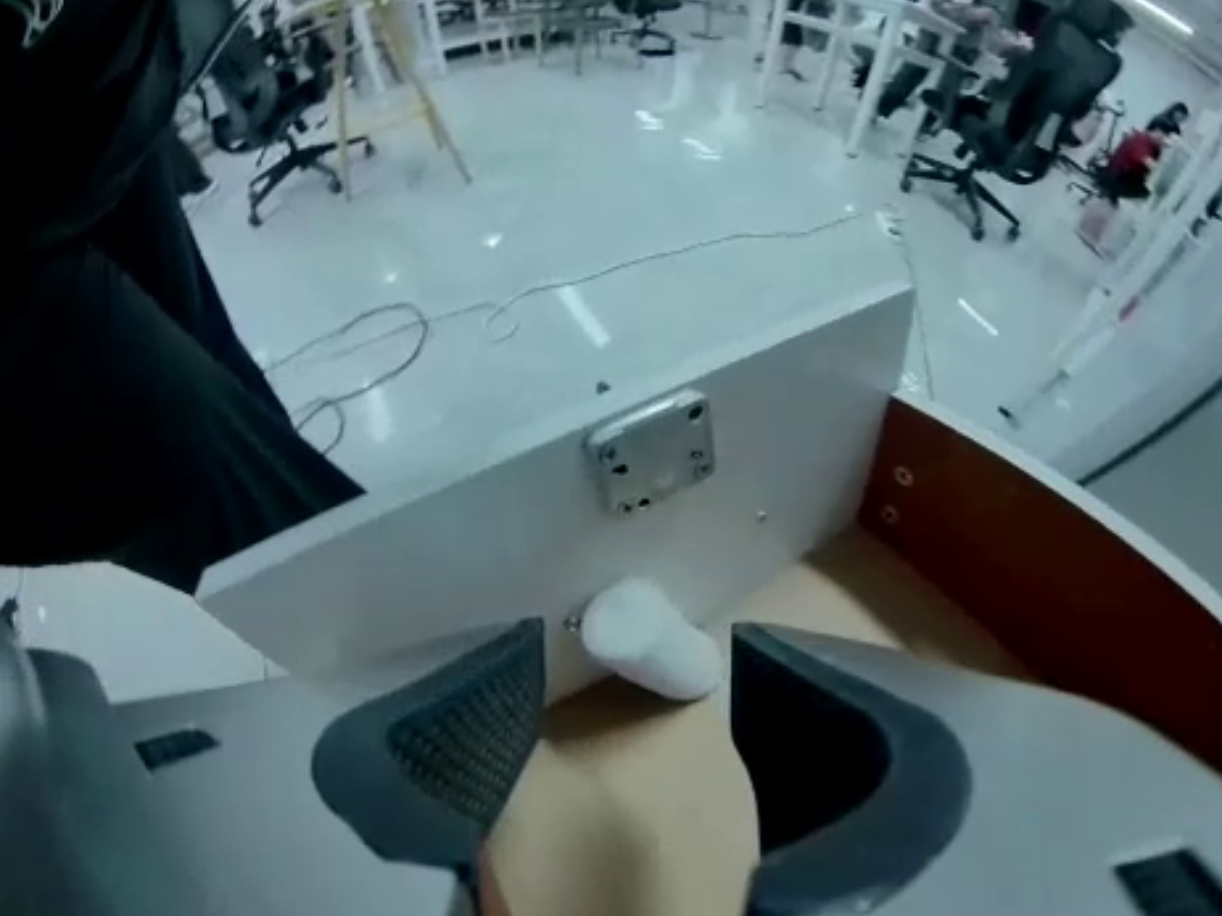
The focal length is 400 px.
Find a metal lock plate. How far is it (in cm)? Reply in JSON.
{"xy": [655, 452], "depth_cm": 13.0}
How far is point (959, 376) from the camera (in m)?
0.912
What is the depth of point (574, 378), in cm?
83.3
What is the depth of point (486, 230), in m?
1.077
